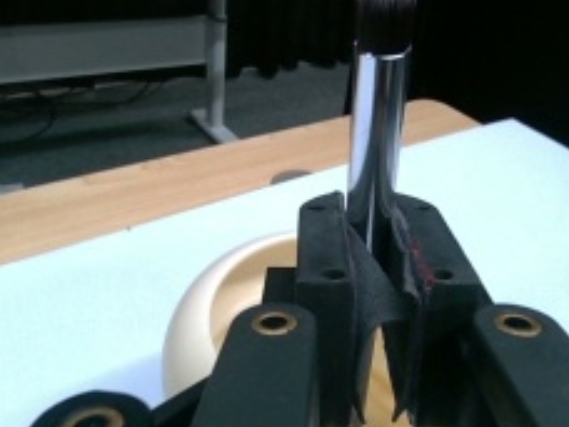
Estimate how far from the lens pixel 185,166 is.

0.439 meters

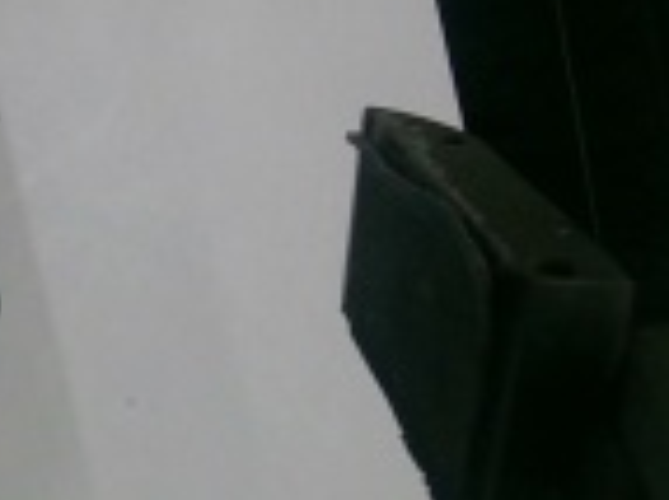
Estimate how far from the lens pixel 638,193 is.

1.637 meters

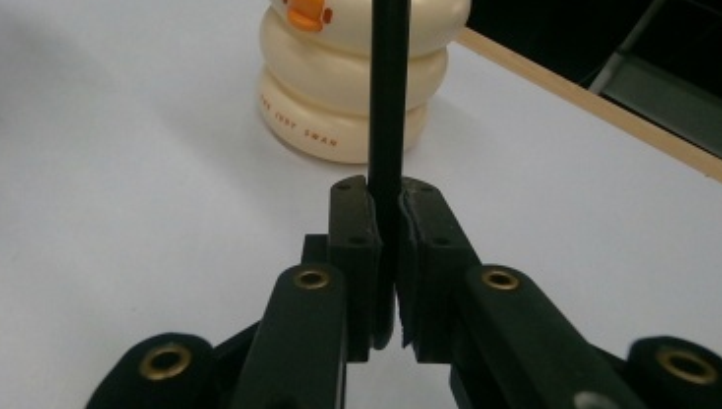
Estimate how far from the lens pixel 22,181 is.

0.185 meters

